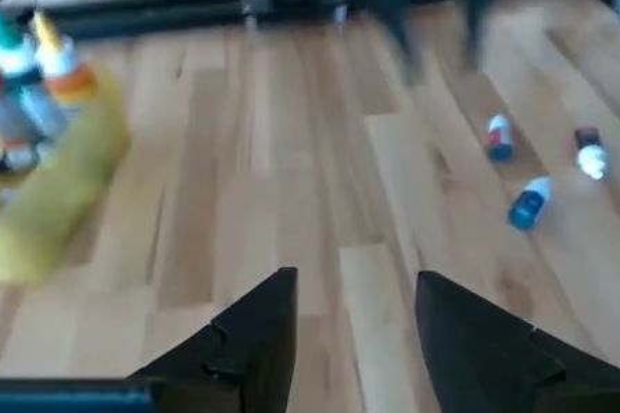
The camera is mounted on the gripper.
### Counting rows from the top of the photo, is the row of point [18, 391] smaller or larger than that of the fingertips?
larger

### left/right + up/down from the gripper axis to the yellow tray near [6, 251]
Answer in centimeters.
left: 21.6; down: 6.5

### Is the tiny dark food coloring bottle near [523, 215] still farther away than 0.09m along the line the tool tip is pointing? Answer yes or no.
yes

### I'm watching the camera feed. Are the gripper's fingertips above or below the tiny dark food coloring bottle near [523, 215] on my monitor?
below

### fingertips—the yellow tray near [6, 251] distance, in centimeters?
28.0

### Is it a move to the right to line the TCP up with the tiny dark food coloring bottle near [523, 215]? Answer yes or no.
yes

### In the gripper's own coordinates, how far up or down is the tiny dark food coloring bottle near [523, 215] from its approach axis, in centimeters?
down: 5.3

